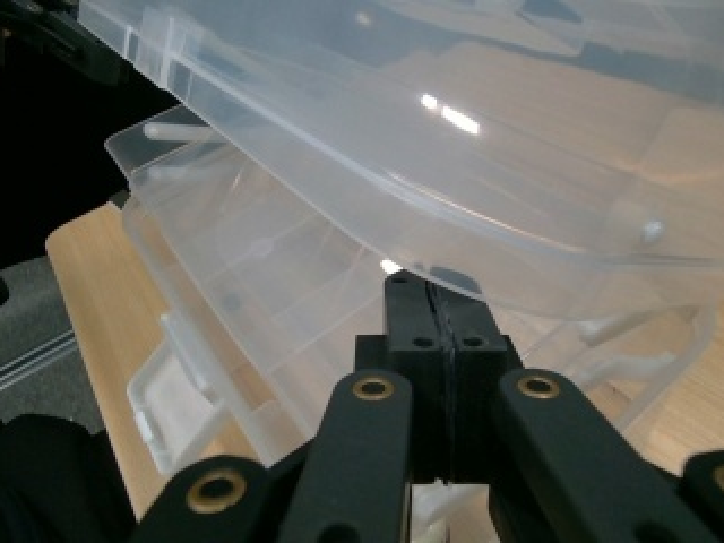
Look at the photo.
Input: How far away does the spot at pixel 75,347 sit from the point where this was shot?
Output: 51.8 in
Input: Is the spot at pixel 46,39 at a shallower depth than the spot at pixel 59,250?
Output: Yes
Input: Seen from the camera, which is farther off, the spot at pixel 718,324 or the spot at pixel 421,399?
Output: The spot at pixel 718,324
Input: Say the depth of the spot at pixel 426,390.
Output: 3.0 in
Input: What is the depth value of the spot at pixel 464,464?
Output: 3.0 in
